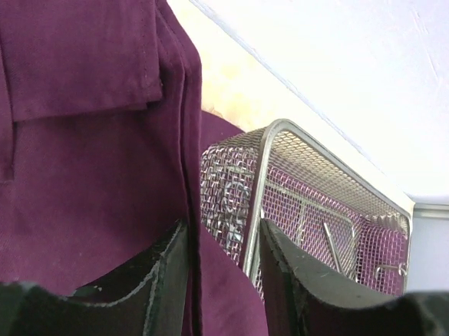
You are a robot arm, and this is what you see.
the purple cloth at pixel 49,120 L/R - left
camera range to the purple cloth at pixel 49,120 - 155 mm
